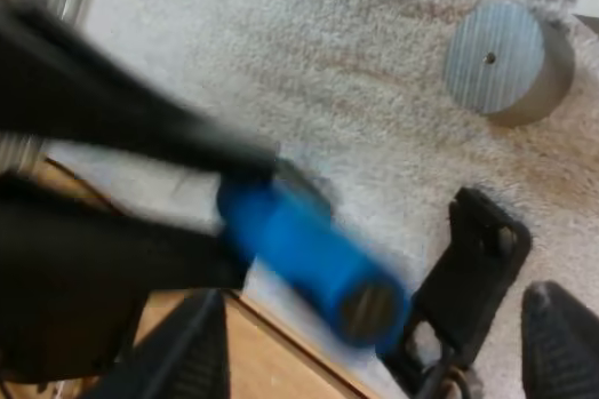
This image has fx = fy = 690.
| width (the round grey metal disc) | 6 centimeters |
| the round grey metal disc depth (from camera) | 30 centimeters |
